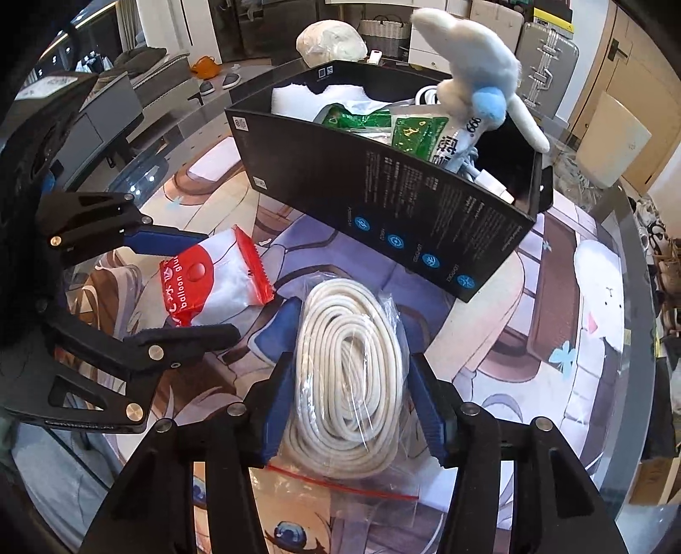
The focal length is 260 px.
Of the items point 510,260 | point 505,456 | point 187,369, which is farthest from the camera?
point 510,260

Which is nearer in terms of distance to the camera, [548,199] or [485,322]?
[548,199]

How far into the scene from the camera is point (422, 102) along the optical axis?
0.427ft

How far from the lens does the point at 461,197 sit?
0.087 metres

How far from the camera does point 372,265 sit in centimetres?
15.0

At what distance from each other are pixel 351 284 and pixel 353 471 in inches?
3.42

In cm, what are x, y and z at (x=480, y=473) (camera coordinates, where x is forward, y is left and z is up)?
(4.9, -3.2, -4.5)

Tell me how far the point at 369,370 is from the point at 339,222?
0.087 m

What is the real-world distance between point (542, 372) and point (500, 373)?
3.3cm

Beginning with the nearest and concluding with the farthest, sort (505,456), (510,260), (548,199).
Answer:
(505,456) → (548,199) → (510,260)

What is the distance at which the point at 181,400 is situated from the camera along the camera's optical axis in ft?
0.378

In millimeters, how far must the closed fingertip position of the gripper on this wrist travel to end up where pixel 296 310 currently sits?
43

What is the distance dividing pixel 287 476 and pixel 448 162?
166 millimetres

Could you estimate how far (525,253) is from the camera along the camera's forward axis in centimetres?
15.5

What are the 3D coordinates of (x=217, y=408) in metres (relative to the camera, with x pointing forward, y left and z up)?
(0.115, 0.071, -0.059)

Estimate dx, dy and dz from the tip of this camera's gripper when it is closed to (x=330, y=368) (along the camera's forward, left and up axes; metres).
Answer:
(-0.020, 0.011, 0.005)

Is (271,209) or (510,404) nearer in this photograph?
(510,404)

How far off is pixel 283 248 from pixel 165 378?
10.9 cm

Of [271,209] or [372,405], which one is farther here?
[271,209]

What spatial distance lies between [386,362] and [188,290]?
0.346ft

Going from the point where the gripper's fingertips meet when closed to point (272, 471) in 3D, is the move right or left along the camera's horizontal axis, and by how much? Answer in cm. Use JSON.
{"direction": "left", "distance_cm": 4.1}

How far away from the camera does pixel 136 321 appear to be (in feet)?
0.440

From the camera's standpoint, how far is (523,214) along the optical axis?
0.075 metres

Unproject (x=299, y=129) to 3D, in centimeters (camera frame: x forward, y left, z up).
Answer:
(10.3, 2.6, 7.8)

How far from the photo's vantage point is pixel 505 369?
0.124 metres

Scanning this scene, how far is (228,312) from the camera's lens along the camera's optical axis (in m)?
0.125

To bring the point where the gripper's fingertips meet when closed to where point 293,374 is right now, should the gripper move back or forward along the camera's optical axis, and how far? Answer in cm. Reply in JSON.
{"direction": "back", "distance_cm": 2.1}
